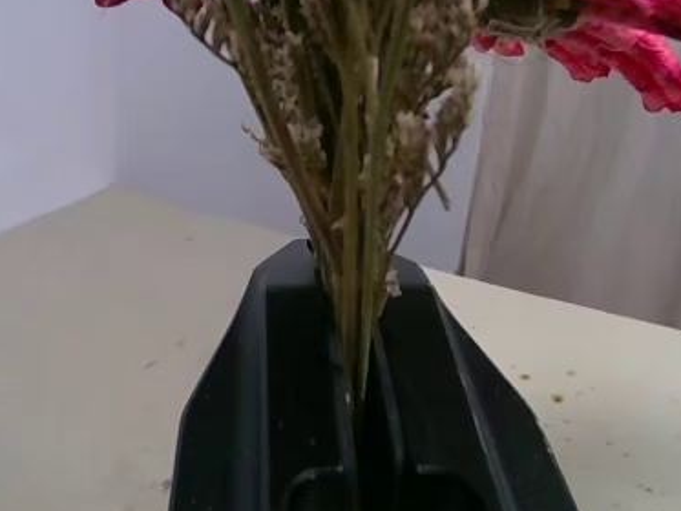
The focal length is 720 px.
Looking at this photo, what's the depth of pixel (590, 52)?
10.5 centimetres
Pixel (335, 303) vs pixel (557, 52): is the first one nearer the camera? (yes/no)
yes
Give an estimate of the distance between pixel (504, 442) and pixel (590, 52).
6.3 centimetres
